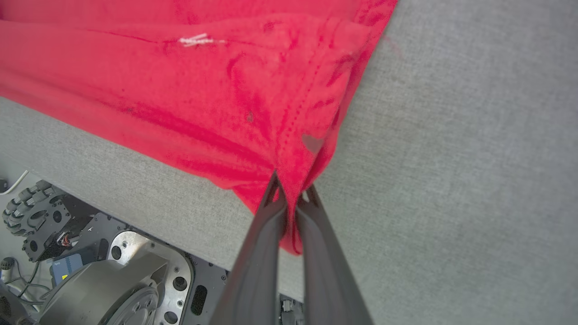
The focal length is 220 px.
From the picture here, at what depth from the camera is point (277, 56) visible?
0.128 metres

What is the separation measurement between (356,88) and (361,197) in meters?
0.069

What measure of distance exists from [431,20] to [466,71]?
0.121 ft

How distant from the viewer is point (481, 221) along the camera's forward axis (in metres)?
0.134

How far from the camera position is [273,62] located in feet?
0.424

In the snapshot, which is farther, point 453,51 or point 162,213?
point 162,213

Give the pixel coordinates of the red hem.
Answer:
(293,190)

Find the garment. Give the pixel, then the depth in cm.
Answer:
(203,104), 14.5 cm

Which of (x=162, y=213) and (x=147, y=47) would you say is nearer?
(x=147, y=47)

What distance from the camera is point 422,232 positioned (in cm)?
14.0

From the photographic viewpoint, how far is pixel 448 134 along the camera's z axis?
0.132 metres

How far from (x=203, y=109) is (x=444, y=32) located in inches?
6.12

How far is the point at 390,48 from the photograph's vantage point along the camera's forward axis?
0.433 feet

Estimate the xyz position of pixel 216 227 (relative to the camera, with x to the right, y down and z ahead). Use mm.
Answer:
(-53, 51, 166)

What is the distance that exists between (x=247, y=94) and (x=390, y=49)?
0.298ft

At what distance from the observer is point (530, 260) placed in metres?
0.133

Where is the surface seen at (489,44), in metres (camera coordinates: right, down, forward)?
(0.119, -0.068, 0.124)

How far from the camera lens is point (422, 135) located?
13.4 centimetres
